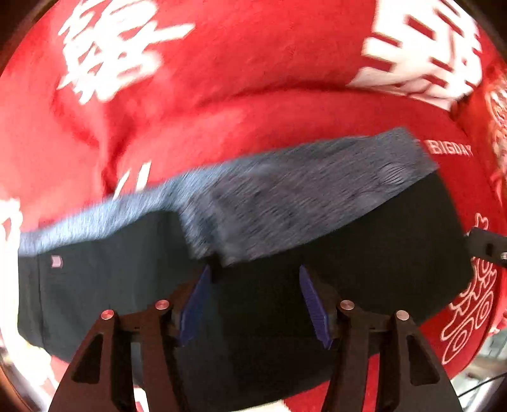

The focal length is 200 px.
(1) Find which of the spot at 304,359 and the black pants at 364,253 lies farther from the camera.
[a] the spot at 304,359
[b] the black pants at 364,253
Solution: b
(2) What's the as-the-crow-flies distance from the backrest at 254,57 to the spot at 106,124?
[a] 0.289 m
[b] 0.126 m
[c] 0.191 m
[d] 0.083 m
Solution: c
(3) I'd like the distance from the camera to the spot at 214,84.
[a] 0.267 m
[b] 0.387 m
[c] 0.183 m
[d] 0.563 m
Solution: c
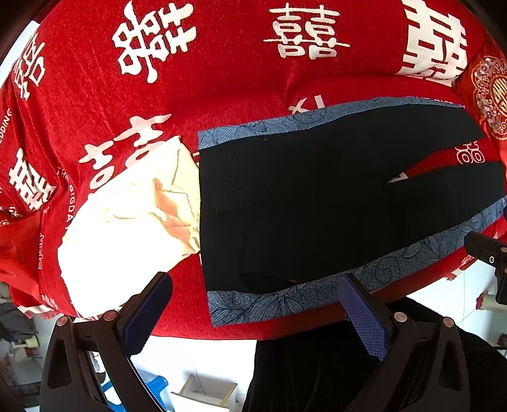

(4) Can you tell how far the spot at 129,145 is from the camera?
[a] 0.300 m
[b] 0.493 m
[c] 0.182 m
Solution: b
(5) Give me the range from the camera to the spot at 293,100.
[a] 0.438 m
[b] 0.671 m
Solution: a
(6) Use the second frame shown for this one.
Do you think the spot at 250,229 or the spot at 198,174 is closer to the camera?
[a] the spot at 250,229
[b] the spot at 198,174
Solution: a
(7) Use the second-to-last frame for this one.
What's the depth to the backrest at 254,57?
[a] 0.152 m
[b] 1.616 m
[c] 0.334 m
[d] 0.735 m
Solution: a
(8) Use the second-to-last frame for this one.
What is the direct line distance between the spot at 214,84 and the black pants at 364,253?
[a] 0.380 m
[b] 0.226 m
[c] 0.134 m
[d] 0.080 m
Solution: b
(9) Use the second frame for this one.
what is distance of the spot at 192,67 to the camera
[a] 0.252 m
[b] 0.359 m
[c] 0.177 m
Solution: b
